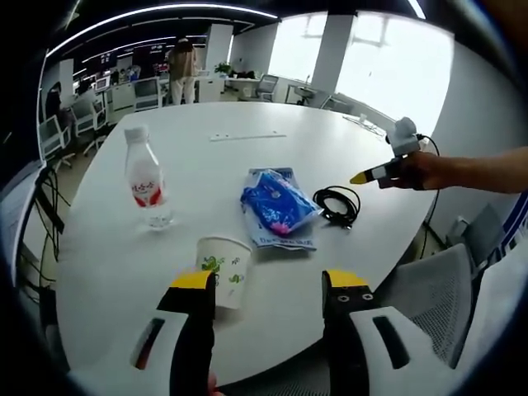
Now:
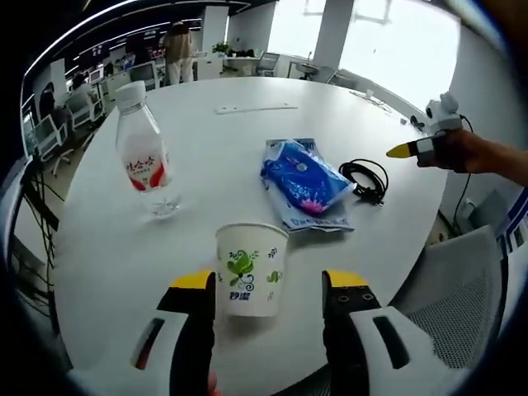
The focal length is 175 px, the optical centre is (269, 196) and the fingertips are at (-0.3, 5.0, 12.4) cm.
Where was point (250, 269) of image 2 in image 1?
[217, 270]
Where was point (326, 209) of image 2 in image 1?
[291, 231]
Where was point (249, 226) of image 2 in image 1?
[220, 239]
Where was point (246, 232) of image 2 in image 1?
[218, 244]
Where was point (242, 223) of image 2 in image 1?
[215, 237]
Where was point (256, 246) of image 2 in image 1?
[224, 254]
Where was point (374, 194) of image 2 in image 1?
[344, 218]
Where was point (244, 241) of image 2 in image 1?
[215, 250]
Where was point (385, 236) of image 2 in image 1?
[350, 256]
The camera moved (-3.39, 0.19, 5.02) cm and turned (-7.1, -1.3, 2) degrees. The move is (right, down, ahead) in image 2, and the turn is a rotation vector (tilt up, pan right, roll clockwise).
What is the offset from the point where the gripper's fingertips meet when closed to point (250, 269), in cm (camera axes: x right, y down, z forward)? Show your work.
Match in image 1: (217, 270)
Lens distortion: too large to triangulate
Depth by eye ≈ 13.0 cm
Right of the camera ≈ -1.5 cm
Down from the camera ≈ 5.8 cm
Offset = (right, down, depth) − fingertips = (-1.5, 5.8, 13.0) − (-0.3, 5.0, 12.4) = (-1.2, 0.8, 0.6) cm
Would closing now pinch that exact spot? maybe
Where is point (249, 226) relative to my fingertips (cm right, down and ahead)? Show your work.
Match in image 1: (220, 239)
Lens distortion: too large to triangulate
Depth by eye ≈ 14.9 cm
Right of the camera = (x − centre x) × depth / focal length = (249 − 269) × 14.9 / 175 = -1.7 cm
Down from the camera = (y − centre y) × depth / focal length = (226 − 196) × 14.9 / 175 = 2.6 cm
Offset = (right, down, depth) − fingertips = (-1.7, 2.6, 14.9) − (-0.3, 5.0, 12.4) = (-1.4, -2.4, 2.5) cm
Would closing now pinch that exact spot? no
